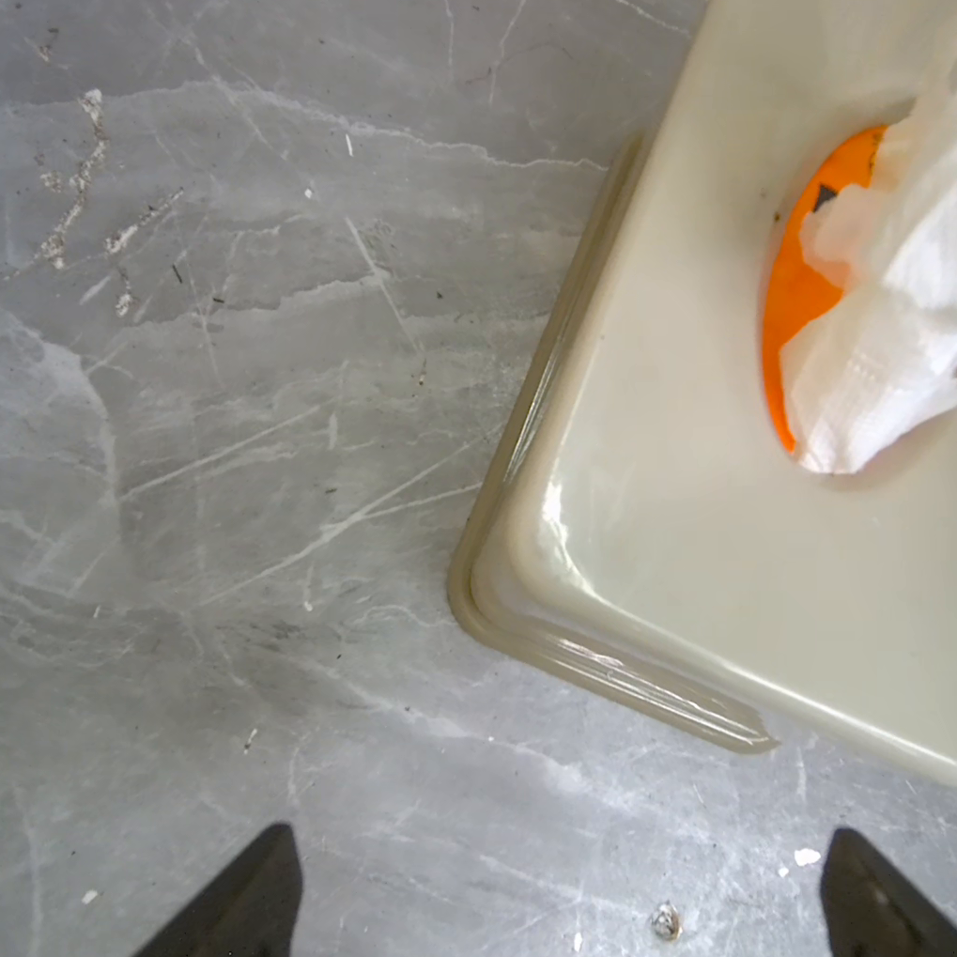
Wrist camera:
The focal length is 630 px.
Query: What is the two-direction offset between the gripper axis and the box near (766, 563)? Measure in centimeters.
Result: right 4.3 cm, up 2.3 cm
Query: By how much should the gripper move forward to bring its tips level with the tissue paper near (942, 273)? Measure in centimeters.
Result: about 4.2 cm
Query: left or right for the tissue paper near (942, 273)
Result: right
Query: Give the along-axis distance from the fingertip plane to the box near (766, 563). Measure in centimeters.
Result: about 4.4 cm
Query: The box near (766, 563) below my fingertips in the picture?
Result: no
